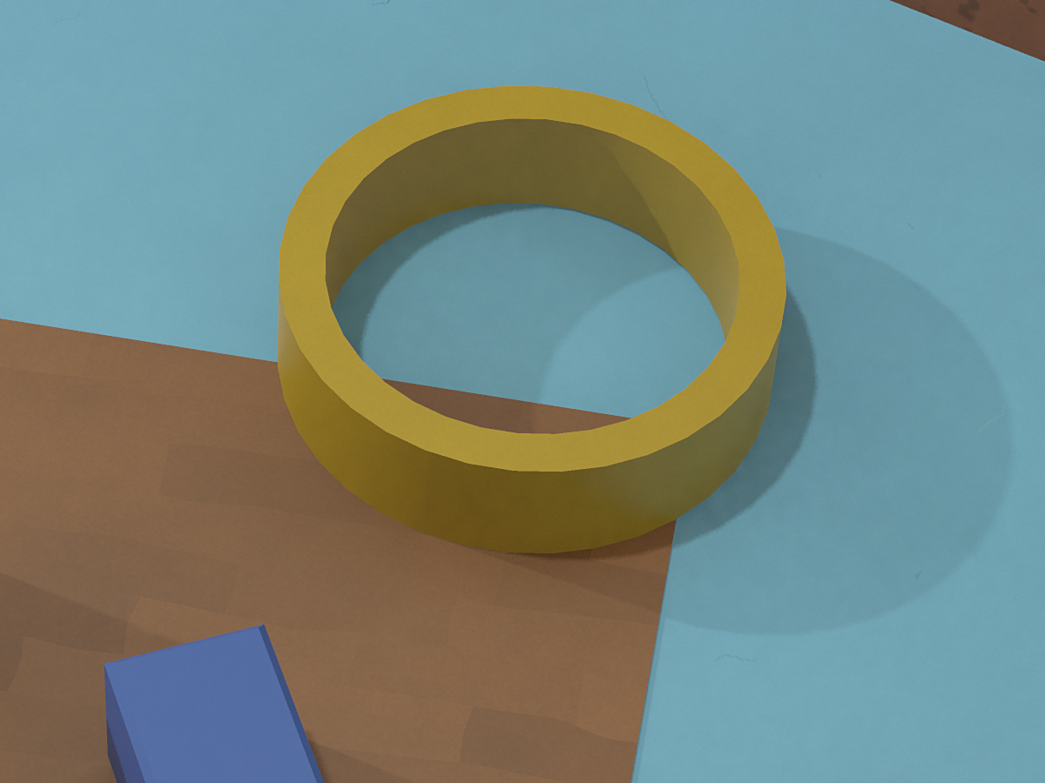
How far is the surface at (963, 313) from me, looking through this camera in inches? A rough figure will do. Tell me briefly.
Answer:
It's roughly 32 inches from the lens.
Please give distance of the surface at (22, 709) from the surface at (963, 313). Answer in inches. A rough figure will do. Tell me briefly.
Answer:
Close to 8 inches.
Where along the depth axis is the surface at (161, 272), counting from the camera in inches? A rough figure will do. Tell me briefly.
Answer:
32 inches or so.
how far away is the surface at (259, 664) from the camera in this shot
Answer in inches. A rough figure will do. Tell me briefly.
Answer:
28 inches or so.
